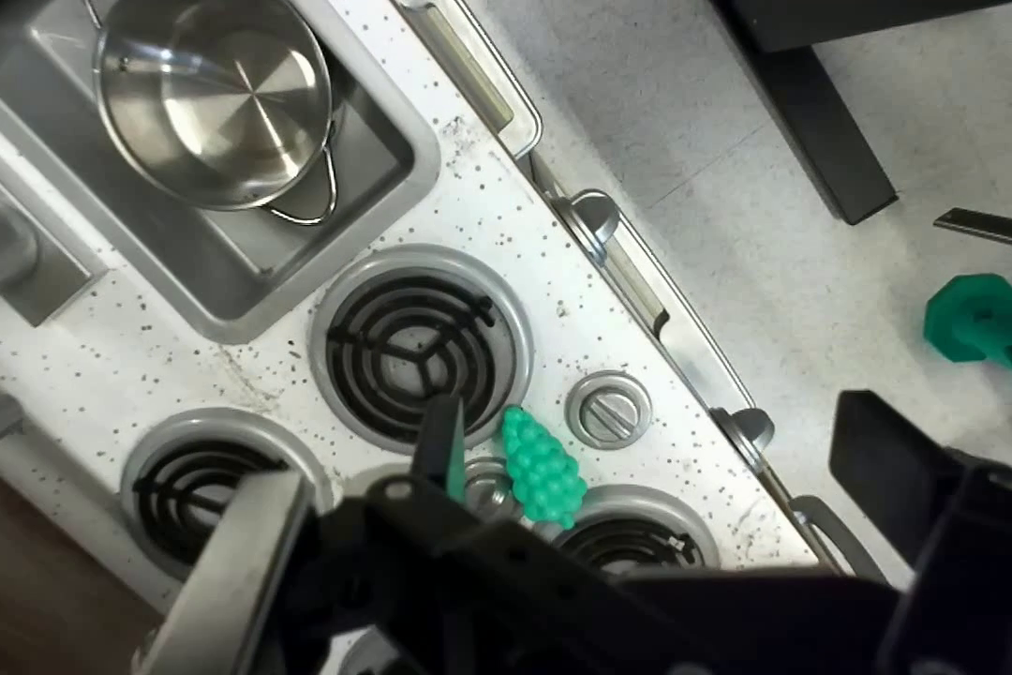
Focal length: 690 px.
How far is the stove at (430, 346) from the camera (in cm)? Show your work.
Real size ≈ 12.8 cm
Edges: (311, 360), (530, 335)
Size in pixels = √((530 - 311)² + (360 - 335)²) = 220 px
Depth = focal length × real size / size in pixels = 690 × 12.8 / 220 = 40.1 cm
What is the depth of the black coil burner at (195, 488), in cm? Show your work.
Real size ≈ 8.2 cm
Edges: (149, 537), (238, 444)
Size in pixels = √((238 - 149)² + (537 - 444)²) = 129 px
Depth = focal length × real size / size in pixels = 690 × 8.2 / 129 = 43.9 cm
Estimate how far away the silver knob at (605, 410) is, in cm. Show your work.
Real size ≈ 5.2 cm
Edges: (566, 410), (651, 410)
Size in pixels = 651 - 566 = 85 px
Depth = focal length × real size / size in pixels = 690 × 5.2 / 85 = 42.2 cm
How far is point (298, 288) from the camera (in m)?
0.398
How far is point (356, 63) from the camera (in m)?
0.358
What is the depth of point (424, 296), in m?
0.393
